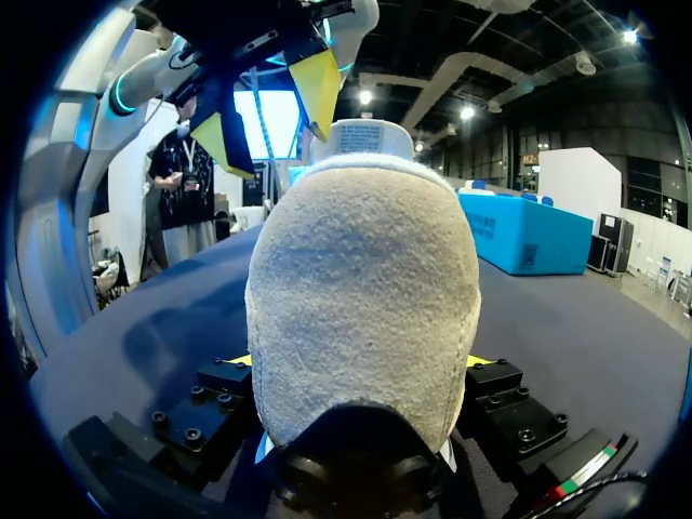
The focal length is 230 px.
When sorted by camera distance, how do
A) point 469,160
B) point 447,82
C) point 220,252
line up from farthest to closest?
point 469,160
point 447,82
point 220,252

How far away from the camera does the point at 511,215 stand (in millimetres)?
345

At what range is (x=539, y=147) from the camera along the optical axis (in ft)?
12.993

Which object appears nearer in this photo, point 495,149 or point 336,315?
point 336,315

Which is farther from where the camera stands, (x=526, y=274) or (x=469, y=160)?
(x=469, y=160)

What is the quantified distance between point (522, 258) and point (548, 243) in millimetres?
79

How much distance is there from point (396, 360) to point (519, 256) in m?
0.405

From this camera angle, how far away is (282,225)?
2.28 inches

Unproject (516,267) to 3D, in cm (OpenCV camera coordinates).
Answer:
(28.5, 0.3, 34.8)

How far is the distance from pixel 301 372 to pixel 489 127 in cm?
762.0

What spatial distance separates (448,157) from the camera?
630.7cm

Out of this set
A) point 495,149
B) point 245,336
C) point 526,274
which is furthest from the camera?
point 495,149

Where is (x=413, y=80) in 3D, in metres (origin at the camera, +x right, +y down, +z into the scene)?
(1.296, -4.565, 4.121)

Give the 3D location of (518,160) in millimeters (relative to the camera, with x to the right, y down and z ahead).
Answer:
(4473, -2993, 4816)

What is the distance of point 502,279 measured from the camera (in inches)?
13.10

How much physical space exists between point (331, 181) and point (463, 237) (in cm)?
3.9

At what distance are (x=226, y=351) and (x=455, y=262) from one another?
0.179 m

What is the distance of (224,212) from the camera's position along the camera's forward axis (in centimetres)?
308.7

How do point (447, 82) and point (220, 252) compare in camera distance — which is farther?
point (447, 82)

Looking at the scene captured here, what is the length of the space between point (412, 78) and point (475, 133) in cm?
273.6

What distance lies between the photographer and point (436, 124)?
5.916m

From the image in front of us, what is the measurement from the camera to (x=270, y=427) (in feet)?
0.171

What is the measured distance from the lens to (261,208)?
13.414 feet
